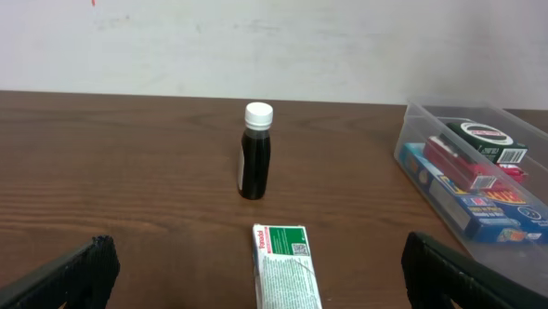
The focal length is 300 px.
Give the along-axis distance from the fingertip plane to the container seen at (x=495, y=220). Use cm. 15.8 centimeters
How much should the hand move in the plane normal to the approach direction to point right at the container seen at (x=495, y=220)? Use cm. right by 23.7 centimeters / down by 12.5 centimeters
